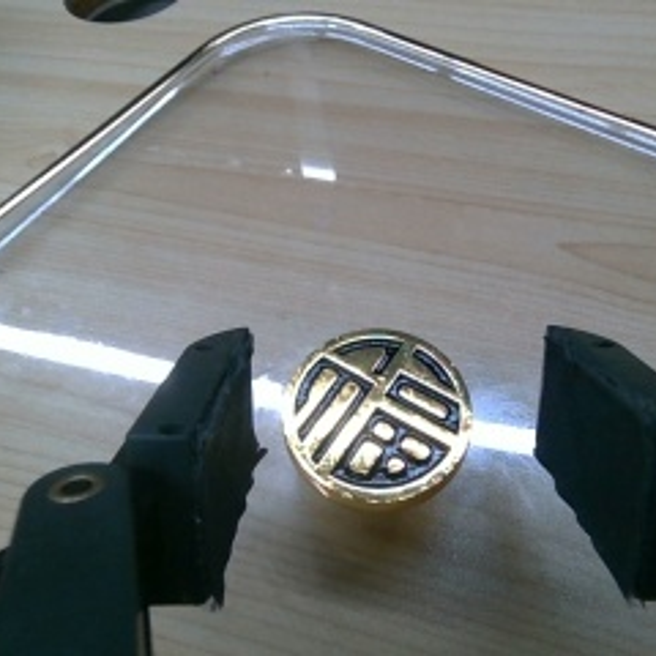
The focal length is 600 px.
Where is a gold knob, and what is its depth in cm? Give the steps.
Pixel: (378, 405)
Edges: (378, 332), (378, 507)
Apparent size = 507 − 332 = 175 px
Actual size ≈ 3.5 cm
Depth = focal length × actual size / apparent size = 600 × 3.5 / 175 = 12.0 cm
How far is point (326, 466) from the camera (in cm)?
10.8
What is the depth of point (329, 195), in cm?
17.1
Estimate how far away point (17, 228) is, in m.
0.170
